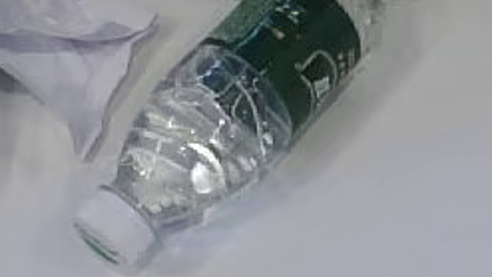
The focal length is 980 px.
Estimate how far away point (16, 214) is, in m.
0.458
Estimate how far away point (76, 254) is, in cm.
44.0
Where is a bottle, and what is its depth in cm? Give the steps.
Position in the image: (234, 106)
Edge pixels: (180, 62), (278, 161)
Size in the image = √((278 − 180)² + (161 − 62)²) = 139 px
Real size ≈ 6.1 cm
Distance = focal length × real size / size in the image = 980 × 6.1 / 139 = 43.0 cm
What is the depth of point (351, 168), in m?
0.449
